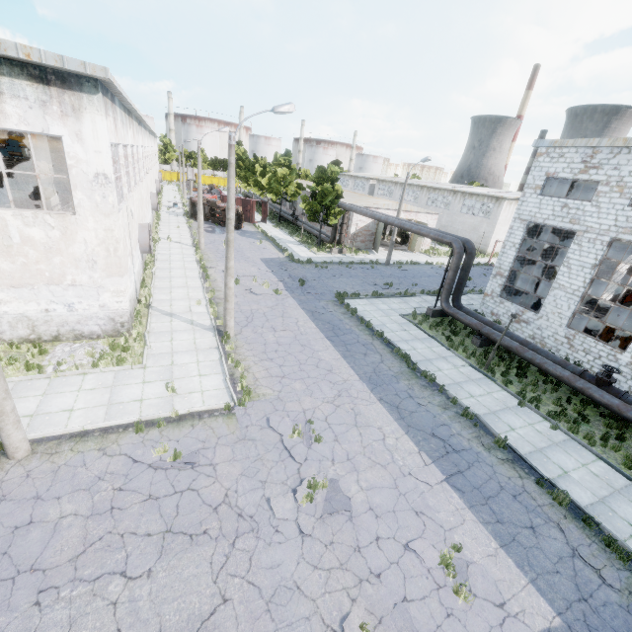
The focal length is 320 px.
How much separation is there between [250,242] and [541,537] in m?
32.4

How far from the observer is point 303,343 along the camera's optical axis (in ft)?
53.2

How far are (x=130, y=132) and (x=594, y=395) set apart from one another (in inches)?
1105

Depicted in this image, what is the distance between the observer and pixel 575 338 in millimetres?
17703

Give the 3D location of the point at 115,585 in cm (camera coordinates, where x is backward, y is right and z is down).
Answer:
(-641, -408, 546)

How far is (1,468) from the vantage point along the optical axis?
8.27 m

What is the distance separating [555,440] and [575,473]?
149 cm

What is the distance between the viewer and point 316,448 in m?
10.2

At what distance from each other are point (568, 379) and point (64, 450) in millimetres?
19180

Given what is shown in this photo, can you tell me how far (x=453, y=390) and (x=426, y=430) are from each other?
11.1 feet

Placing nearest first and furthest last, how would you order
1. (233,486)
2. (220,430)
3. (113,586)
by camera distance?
(113,586)
(233,486)
(220,430)

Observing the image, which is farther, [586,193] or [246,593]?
[586,193]

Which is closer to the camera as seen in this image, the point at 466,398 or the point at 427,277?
the point at 466,398

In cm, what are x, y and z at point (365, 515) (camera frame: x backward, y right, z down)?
(-839, 132, 531)

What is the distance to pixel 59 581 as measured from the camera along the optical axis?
6352 mm

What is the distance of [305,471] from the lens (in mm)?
9383

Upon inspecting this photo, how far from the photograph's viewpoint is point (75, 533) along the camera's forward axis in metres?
7.14

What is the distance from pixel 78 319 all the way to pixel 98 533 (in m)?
9.51

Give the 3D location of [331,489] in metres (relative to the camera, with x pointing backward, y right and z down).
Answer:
(-8.92, 0.43, 4.89)

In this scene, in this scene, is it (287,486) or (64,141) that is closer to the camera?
(287,486)

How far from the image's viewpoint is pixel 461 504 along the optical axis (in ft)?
29.8

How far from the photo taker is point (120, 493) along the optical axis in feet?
26.6

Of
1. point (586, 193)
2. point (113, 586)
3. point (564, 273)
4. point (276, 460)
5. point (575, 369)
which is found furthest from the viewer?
point (586, 193)
